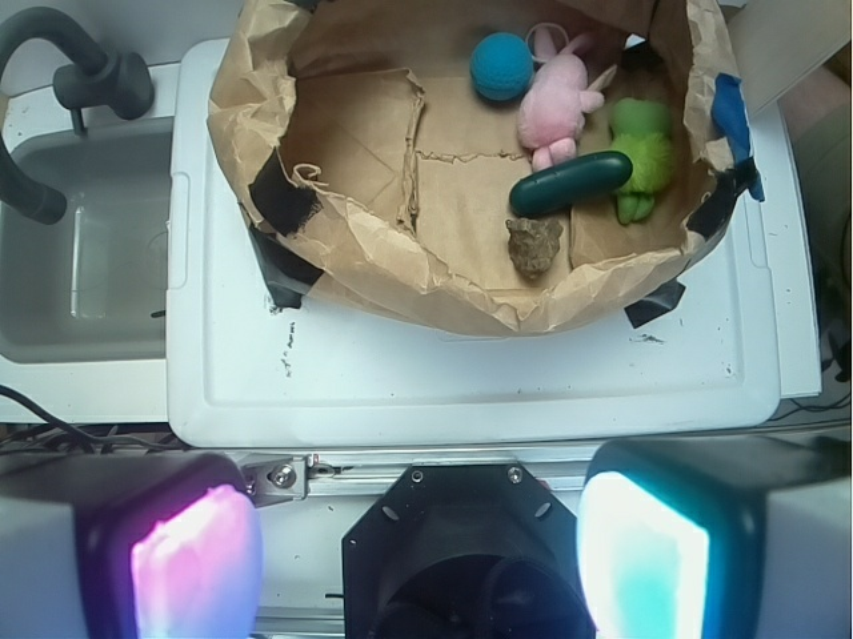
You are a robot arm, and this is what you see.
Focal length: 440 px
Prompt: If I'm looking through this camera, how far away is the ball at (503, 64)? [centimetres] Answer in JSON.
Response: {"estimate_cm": 26.5}

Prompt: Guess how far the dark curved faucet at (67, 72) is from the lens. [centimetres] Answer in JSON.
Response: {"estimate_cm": 28.3}

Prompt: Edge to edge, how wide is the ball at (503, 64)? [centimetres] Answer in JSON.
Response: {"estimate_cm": 4.0}

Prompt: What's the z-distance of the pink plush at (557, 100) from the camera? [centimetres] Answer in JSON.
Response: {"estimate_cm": 25.9}

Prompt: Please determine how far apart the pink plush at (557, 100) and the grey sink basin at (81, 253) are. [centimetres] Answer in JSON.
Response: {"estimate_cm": 40.7}

